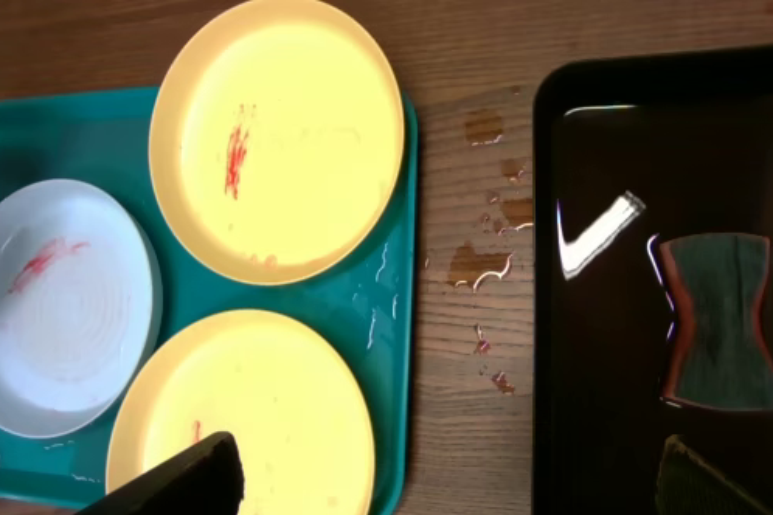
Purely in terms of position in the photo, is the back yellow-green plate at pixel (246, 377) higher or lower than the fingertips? higher
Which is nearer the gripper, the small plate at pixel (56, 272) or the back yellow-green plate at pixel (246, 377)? the back yellow-green plate
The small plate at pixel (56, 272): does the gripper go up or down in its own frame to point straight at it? down
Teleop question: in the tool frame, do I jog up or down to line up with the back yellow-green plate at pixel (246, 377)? down
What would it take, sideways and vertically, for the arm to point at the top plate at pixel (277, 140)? 4.7 inches to the left, then 0.5 inches up
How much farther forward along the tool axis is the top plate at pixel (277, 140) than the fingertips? around 11.0 inches
